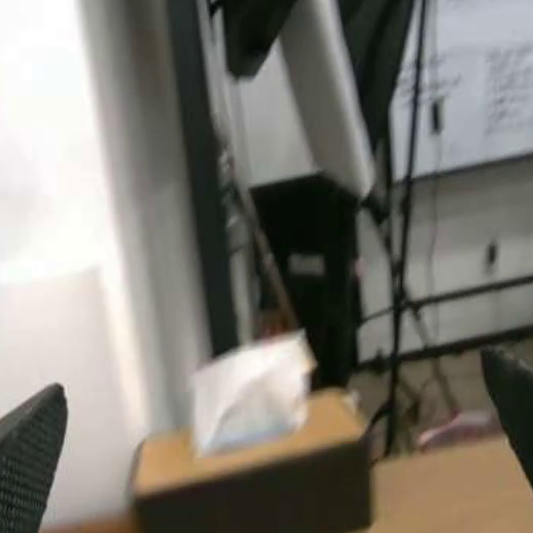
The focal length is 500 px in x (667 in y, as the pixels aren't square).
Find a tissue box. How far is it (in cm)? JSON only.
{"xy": [250, 480], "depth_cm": 46.8}
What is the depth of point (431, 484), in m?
0.537
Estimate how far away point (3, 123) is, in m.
0.496
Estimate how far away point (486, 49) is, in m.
2.150
